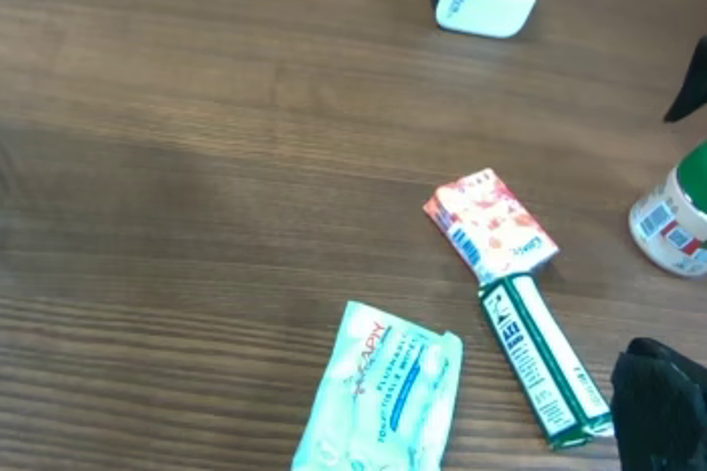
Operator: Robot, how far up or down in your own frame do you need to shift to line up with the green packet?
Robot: down by 21.1 cm
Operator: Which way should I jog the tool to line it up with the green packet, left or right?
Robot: right
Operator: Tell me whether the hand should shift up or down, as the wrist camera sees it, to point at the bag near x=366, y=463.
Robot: down
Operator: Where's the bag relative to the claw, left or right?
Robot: right
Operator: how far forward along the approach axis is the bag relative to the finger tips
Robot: 13.9 cm
